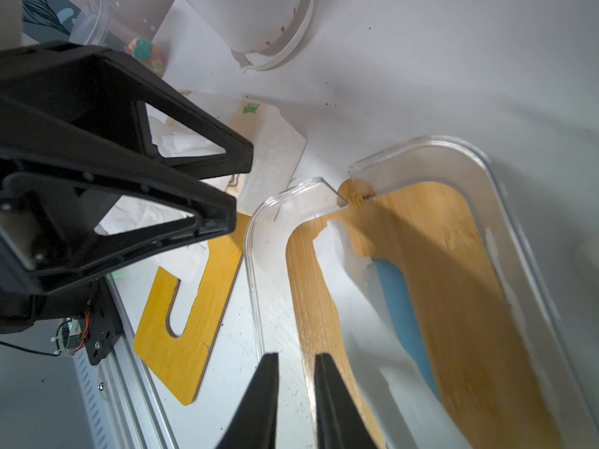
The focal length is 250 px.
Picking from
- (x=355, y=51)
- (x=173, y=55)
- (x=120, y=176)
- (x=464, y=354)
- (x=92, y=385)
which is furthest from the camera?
(x=173, y=55)

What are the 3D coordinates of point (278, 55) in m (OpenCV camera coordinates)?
(-0.024, -0.181, 0.287)

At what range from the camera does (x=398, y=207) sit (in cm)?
14.8

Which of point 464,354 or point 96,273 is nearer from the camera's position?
point 96,273

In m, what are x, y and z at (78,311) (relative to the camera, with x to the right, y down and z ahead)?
(-0.326, 0.119, 0.364)

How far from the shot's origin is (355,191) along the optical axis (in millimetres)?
161

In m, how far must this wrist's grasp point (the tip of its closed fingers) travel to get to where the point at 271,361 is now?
0.01

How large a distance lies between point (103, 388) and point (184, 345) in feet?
0.54

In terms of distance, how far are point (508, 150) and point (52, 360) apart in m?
0.65

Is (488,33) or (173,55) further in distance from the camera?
(173,55)

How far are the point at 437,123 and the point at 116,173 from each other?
22.6cm

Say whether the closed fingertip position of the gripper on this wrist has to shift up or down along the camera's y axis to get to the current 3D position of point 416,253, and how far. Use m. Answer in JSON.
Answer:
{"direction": "up", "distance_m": 0.035}

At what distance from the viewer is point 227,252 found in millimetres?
282

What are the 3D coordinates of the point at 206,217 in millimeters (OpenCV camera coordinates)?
(-37, -3, 99)

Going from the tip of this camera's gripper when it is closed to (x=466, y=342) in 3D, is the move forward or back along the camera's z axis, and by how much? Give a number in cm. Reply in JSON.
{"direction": "forward", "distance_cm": 2.8}

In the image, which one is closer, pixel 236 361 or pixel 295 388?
pixel 295 388

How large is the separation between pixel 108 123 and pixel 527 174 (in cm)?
26.2

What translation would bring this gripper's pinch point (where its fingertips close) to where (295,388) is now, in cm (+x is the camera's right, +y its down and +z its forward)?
(-0.2, 8.6, 13.0)

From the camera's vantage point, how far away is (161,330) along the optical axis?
1.016 feet

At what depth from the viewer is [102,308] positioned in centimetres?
36.1

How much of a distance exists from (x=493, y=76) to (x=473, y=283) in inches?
6.53

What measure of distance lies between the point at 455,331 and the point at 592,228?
0.12 metres

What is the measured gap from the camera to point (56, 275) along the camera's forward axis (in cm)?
9.6

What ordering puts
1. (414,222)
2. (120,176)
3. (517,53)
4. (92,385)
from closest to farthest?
1. (120,176)
2. (414,222)
3. (517,53)
4. (92,385)

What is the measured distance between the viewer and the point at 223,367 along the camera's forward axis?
263mm

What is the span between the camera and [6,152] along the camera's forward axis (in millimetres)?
65

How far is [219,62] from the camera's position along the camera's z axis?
13.91 inches
